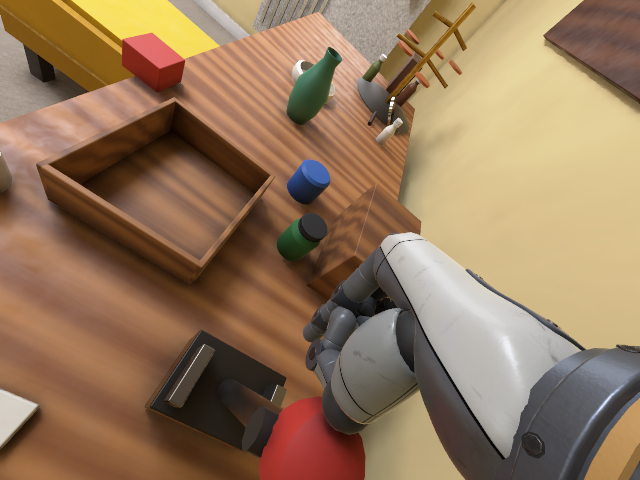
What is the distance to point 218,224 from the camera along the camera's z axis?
1.432 ft

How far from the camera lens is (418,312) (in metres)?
0.089

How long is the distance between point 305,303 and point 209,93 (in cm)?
49.2

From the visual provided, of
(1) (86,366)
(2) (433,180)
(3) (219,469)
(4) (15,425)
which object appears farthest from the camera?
(2) (433,180)

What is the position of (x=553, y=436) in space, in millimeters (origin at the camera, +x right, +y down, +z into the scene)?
(42, 36, 48)

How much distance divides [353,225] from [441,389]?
41.0 cm

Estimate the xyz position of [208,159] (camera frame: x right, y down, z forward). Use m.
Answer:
(-0.205, -0.148, 0.484)

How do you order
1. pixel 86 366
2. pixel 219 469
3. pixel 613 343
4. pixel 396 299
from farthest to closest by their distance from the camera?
1. pixel 613 343
2. pixel 219 469
3. pixel 86 366
4. pixel 396 299

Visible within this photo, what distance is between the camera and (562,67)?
0.774m

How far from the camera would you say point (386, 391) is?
0.092 meters

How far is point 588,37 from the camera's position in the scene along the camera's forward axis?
0.726 m

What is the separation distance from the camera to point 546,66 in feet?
2.780

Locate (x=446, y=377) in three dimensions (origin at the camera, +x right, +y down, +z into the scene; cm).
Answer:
(3.3, 3.6, 6.9)

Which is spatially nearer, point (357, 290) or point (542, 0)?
point (357, 290)

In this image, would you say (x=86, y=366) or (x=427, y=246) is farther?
(x=86, y=366)

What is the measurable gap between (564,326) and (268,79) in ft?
2.722

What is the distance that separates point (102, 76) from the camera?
1.088m

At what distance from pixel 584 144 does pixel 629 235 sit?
0.268 metres

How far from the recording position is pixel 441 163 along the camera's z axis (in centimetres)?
103.7

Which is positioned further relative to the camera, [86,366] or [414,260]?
[86,366]

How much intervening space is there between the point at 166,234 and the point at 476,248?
63.6cm

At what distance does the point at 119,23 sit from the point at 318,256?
4.128 ft

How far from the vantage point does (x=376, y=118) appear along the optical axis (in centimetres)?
102.3
